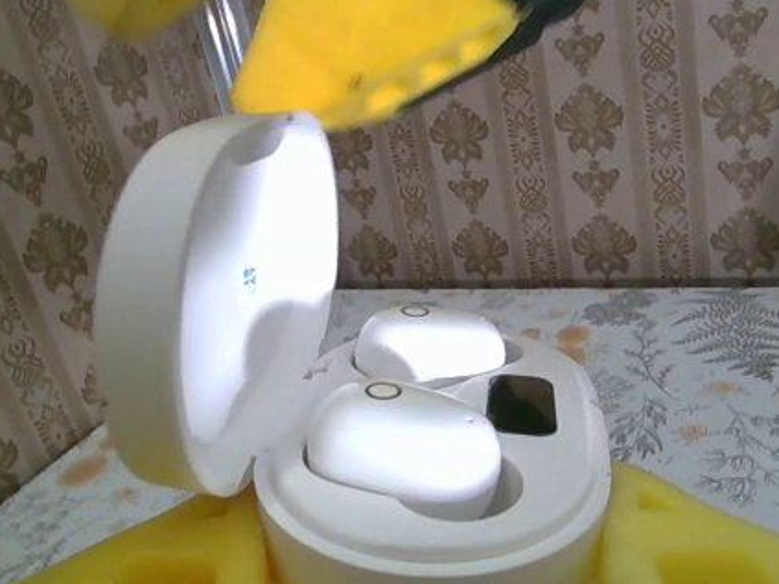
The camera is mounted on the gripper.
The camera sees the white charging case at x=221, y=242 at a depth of 9 centimeters.
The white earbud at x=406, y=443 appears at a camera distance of 7 centimeters.
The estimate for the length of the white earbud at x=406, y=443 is 2 centimeters.
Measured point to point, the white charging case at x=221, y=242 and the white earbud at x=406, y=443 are 3 centimeters apart.
